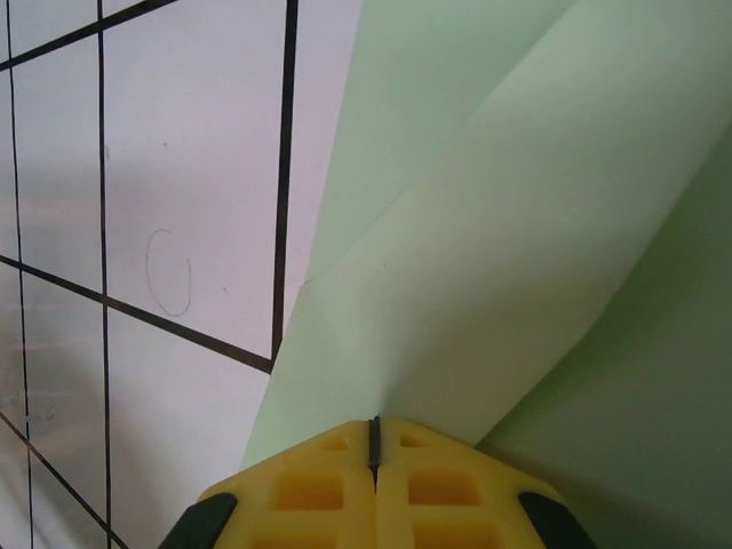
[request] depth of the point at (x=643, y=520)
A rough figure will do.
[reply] 3 inches
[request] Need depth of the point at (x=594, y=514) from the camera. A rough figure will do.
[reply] 3 inches
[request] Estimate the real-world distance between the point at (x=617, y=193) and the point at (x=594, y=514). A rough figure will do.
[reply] 2 inches
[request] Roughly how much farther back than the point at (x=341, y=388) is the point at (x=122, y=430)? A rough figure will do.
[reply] 3 inches
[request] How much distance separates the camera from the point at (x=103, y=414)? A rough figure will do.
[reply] 7 inches
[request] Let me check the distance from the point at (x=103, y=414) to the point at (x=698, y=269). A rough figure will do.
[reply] 8 inches
